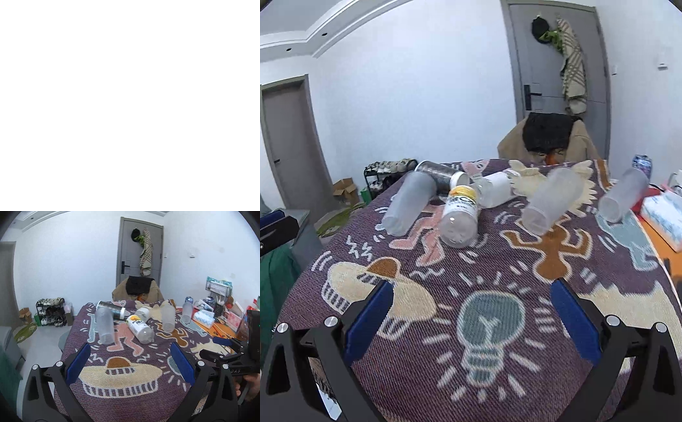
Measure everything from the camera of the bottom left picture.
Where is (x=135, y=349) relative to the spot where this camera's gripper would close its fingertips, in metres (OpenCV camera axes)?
(0.020, 0.081, 0.195)

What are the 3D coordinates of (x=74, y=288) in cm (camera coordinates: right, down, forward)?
(-103.1, -49.5, 161.1)

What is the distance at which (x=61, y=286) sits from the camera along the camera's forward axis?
151.6cm

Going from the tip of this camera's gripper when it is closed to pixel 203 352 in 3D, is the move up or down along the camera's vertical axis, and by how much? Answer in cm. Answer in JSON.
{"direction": "down", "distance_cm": 3.6}

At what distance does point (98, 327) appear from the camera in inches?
13.80

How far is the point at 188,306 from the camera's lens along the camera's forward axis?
1.885 feet

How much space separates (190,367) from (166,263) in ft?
6.458

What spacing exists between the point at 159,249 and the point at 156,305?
5.343 ft

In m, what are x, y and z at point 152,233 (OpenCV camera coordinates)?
(0.438, -1.621, 1.445)

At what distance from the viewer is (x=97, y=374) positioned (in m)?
0.221

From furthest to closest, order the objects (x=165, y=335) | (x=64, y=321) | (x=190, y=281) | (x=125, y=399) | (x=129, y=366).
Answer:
(x=64, y=321) > (x=190, y=281) > (x=165, y=335) > (x=129, y=366) > (x=125, y=399)

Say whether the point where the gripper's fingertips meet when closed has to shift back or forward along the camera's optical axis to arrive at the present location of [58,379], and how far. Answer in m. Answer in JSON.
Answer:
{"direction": "back", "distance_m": 0.085}

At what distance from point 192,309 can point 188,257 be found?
100.7cm

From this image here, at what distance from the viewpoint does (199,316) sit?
518 mm

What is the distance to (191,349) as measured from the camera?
32.2 cm

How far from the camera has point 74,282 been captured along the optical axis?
1.568m

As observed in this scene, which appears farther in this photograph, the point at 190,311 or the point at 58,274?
the point at 58,274

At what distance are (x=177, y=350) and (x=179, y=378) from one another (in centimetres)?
21.2

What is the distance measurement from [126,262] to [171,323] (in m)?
1.596

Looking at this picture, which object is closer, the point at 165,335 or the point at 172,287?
the point at 165,335

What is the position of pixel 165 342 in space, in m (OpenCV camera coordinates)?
(0.138, 0.109, 0.364)

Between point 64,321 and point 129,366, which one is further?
point 64,321

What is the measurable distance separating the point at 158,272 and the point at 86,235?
1.598m

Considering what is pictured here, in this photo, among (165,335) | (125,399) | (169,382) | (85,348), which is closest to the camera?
(85,348)

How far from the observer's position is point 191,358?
0.075 m

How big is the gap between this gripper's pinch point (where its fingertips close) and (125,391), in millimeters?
161

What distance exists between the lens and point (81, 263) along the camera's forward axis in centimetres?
144.7
